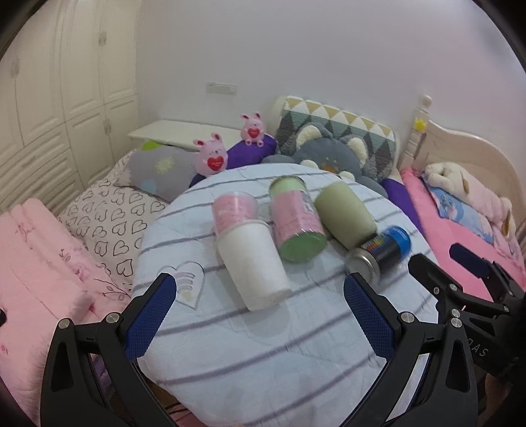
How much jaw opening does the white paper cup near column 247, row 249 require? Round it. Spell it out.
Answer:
Six centimetres
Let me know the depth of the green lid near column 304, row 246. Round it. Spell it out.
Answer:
Twenty-five centimetres
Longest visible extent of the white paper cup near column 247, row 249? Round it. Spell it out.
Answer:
Ten centimetres
